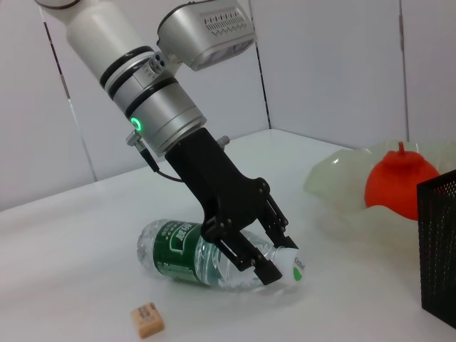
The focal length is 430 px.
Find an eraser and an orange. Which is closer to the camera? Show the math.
Eraser: at (147, 318), depth ≈ 39.4 cm
Orange: at (400, 181), depth ≈ 48.1 cm
Depths: 39.4 < 48.1
Answer: eraser
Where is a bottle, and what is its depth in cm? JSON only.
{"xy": [187, 250], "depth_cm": 42.3}
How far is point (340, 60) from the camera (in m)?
0.717
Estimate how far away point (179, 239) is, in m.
0.434
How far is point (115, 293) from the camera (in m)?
0.465
